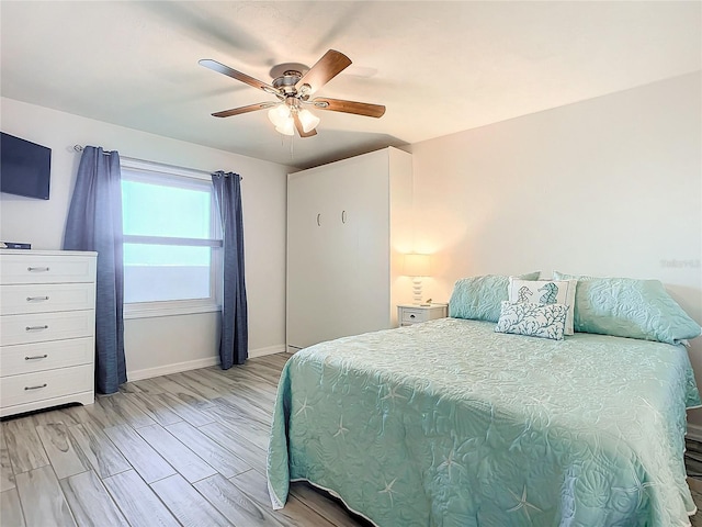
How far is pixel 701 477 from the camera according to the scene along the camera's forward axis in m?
1.95

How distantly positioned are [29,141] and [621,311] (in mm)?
4428

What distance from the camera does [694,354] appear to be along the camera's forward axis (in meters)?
2.43

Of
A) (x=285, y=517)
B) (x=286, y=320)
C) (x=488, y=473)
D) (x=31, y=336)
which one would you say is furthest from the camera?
(x=286, y=320)

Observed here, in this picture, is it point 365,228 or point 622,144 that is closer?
point 622,144

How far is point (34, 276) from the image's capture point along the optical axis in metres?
2.69

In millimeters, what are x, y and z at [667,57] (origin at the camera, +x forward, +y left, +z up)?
(2270, -1920, 1248)

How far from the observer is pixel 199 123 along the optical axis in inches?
132

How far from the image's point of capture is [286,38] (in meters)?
2.07

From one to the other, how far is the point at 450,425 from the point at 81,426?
8.27 ft

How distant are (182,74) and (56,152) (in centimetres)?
154

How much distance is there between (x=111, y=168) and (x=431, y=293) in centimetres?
319

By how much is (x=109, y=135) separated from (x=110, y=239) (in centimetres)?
97

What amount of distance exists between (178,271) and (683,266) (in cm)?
422

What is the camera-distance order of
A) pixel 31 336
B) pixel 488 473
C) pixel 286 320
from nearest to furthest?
pixel 488 473
pixel 31 336
pixel 286 320

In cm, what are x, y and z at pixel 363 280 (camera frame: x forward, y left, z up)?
(387, -13, -18)

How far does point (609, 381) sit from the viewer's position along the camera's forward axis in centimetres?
139

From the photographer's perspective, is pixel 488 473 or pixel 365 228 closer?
pixel 488 473

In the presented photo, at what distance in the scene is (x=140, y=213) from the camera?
363cm

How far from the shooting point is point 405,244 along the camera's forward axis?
12.5 feet

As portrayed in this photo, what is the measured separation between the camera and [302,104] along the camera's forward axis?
2.47m

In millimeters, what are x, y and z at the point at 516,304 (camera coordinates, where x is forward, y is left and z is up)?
(2443, -1078, -269)
